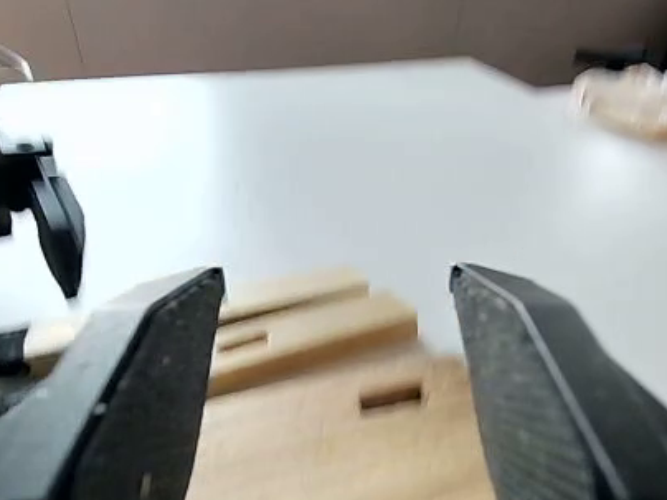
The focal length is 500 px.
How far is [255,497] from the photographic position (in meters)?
0.196

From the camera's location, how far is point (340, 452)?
210 mm

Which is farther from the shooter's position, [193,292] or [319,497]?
[319,497]

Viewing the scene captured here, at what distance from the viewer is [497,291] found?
8.1 centimetres

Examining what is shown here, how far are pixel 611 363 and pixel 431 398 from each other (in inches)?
7.01

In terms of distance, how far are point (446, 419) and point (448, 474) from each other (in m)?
0.026

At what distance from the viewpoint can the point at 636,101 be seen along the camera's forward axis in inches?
23.24

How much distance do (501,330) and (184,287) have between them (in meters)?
0.053

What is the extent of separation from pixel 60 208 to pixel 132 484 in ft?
0.629

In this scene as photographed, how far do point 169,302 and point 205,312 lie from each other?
13 mm

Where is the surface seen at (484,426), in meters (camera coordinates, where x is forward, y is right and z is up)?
(0.086, 0.026, -0.031)

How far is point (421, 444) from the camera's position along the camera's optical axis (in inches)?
8.33

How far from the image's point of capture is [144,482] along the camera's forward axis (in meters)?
0.066

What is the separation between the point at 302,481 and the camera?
7.90 inches

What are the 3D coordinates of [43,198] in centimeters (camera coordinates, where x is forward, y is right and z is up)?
(22.5, -12.6, 2.2)

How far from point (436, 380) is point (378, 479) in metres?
0.058

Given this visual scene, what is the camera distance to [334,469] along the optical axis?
204 mm

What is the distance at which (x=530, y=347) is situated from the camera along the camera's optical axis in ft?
0.222

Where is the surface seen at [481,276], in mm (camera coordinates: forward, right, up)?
(88, 26, -5)
